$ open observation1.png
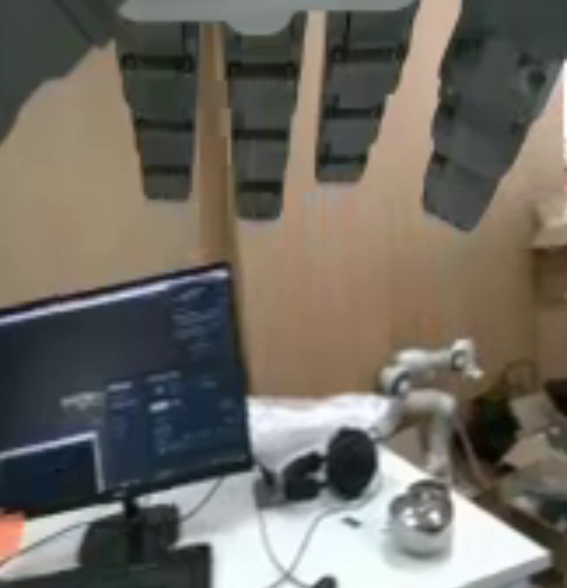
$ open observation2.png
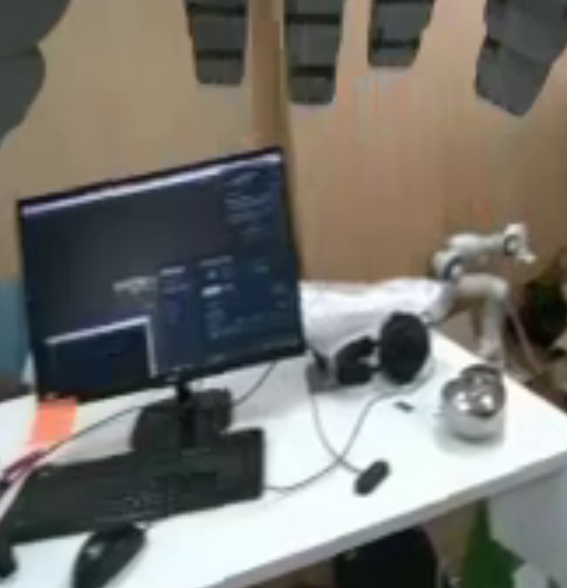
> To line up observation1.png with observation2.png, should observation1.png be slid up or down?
up
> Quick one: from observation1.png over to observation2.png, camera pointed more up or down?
down
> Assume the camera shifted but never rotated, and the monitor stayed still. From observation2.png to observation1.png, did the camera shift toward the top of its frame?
yes
